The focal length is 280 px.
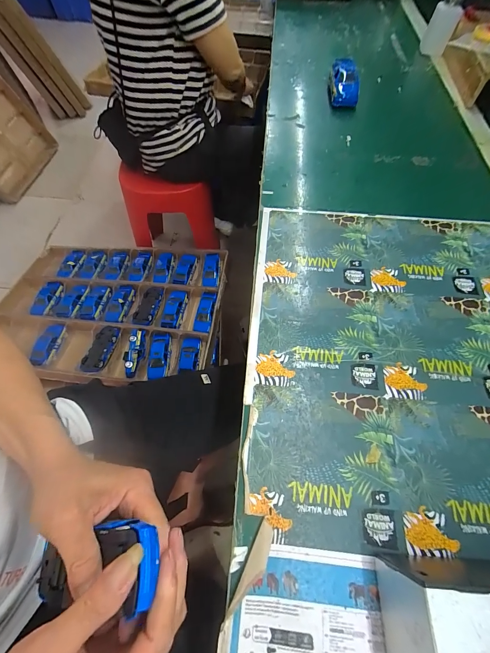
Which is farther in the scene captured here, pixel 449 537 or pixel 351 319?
pixel 351 319

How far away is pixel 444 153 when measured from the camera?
1.613 ft

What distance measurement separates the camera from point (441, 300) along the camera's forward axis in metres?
0.358

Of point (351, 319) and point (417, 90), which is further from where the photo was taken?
point (417, 90)

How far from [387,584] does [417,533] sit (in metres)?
0.049

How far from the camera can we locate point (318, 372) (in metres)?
0.315

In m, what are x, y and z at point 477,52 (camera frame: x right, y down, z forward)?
(0.480, -0.567, 0.572)

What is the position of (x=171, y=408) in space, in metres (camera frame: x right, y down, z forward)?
(-0.144, 0.161, 0.541)

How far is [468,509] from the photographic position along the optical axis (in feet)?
0.831

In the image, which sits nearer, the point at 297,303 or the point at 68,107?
the point at 297,303

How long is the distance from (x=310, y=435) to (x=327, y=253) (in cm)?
24.7

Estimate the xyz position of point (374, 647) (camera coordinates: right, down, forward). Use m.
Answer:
(0.099, 0.246, 0.212)

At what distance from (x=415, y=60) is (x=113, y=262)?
101.0 centimetres

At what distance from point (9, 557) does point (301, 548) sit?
27.9 cm

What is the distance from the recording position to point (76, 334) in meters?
0.793

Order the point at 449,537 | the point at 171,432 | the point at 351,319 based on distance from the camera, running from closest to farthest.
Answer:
the point at 449,537, the point at 351,319, the point at 171,432

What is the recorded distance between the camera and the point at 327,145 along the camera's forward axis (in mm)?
516

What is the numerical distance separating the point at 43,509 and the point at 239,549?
0.160 meters

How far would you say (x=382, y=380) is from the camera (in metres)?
0.309

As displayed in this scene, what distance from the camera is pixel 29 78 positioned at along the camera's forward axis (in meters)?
1.842

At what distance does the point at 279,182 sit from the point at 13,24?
7.870ft

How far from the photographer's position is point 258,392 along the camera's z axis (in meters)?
0.305

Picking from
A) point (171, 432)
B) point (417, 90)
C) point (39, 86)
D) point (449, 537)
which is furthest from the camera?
point (39, 86)
